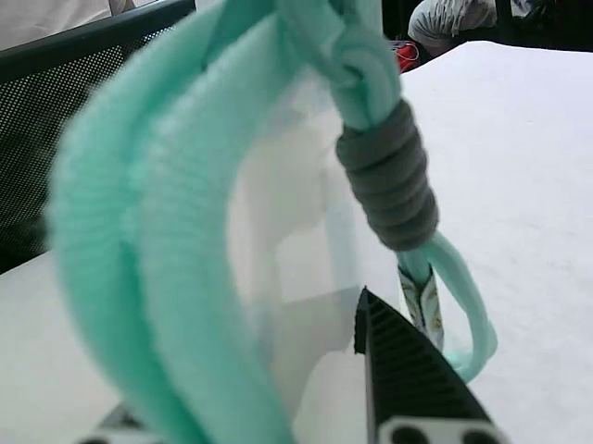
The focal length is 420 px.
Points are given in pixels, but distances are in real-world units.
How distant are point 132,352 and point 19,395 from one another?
0.862 feet

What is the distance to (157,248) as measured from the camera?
0.110 metres

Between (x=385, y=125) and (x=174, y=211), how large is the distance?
0.245ft

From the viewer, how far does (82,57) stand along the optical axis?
0.484m

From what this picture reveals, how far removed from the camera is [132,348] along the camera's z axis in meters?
0.112

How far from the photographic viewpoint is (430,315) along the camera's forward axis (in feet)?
0.660

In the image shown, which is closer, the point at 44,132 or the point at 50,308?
the point at 50,308

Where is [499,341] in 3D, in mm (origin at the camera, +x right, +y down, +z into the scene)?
(111, 65, 231)

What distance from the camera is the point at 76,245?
4.34 inches

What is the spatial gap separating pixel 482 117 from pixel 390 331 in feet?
1.044

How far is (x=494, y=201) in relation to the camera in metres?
0.316

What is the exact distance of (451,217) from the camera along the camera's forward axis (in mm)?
315

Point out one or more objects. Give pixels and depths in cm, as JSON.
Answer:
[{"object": "pouch", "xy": [186, 278], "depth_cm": 11.2}]

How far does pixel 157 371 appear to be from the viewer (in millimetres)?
115

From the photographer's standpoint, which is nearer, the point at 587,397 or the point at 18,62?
the point at 587,397

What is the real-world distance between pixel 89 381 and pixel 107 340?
221mm

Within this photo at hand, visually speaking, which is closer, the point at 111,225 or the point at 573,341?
the point at 111,225

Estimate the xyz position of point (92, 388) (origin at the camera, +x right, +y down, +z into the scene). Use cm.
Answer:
(-14.1, 11.3, 28.8)
